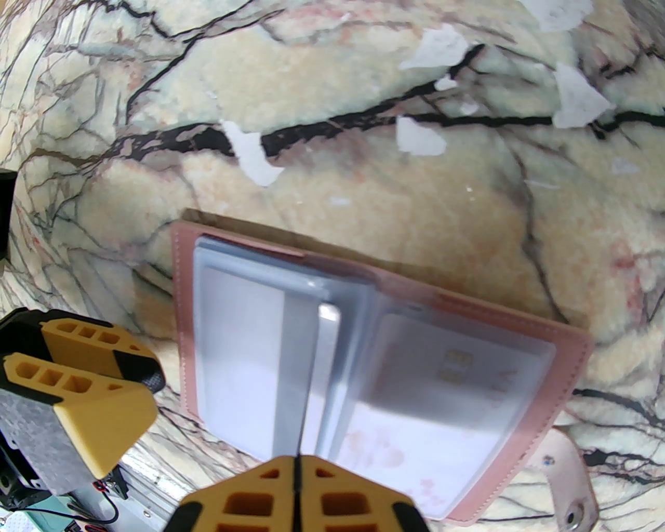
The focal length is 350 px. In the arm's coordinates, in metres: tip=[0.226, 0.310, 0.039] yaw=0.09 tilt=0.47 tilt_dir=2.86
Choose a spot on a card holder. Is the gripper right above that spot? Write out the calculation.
Card holder: at (569, 358)
Going straight down, the gripper lands at: (341, 389)
Error right in the picture ≈ 0.075 m
Error up in the picture ≈ 0.022 m
Picture right, in the arm's axes = (cos(yaw), sin(yaw)) = (cos(0.09), sin(0.09)) = (0.996, 0.090)
Picture up, in the arm's axes = (-sin(yaw), cos(yaw)) = (-0.090, 0.996)
Move = error right · picture right + error up · picture up = 0.075 · (0.996, 0.090) + 0.022 · (-0.090, 0.996) = (0.073, 0.029) m
New position = tip + move = (0.226, 0.310) + (0.073, 0.029) = (0.299, 0.339) m
Length of the move = √(0.073² + 0.029²) = 0.079 m
Lined up (within 0.02 m)? 0.079 ≥ 0.02, so no
